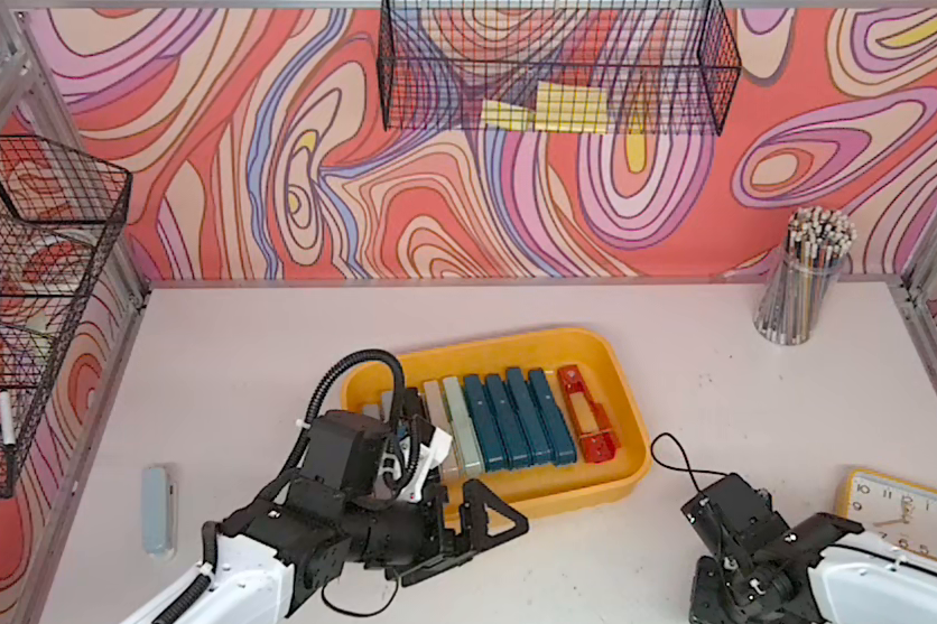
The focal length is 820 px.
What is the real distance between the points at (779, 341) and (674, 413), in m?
0.196
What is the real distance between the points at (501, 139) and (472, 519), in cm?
58.1
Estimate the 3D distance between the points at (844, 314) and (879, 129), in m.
0.266
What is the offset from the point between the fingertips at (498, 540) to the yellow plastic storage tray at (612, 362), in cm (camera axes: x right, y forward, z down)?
14.9, 25.2, -17.5
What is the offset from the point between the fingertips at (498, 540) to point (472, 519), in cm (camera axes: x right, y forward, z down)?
-2.3, -9.2, -3.8
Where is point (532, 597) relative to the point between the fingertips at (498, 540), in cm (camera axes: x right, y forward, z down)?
4.0, 11.7, 9.0
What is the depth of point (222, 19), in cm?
96.2
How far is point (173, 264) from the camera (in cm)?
123.9
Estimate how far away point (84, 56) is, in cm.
98.6
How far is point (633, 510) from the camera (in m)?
0.986
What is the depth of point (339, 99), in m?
1.042
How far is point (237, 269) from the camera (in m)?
1.255
